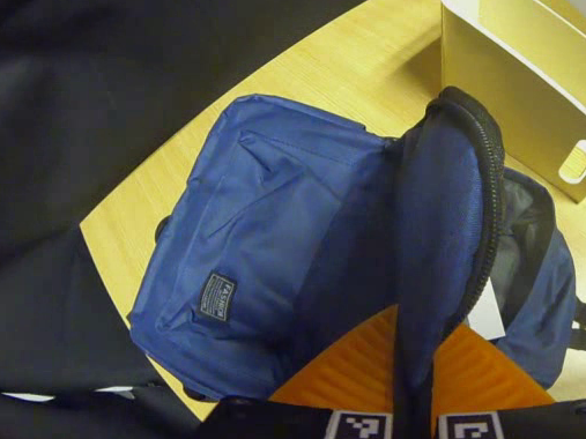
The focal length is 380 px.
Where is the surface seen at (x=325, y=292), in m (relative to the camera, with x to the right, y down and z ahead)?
(0.024, 0.068, 0.298)

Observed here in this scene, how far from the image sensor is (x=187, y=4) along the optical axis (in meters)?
0.315

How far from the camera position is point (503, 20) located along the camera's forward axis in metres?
0.289

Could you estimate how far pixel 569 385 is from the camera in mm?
262

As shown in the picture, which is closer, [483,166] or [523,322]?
[483,166]

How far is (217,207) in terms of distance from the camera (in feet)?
1.092

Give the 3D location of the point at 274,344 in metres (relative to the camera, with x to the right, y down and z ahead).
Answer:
(-0.022, 0.121, 0.302)

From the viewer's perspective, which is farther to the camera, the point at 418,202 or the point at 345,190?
the point at 345,190

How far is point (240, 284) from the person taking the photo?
315 mm

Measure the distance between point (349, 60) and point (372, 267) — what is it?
0.325 m

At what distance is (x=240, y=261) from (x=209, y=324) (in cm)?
7.0

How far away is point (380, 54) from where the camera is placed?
1.433 feet

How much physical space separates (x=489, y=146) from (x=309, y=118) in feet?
0.776

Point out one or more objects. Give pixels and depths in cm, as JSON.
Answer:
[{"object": "schoolbag", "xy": [277, 238], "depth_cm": 32.1}]

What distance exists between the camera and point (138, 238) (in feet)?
1.572

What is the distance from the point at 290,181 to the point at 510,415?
288mm

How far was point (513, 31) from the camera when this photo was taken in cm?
29.0
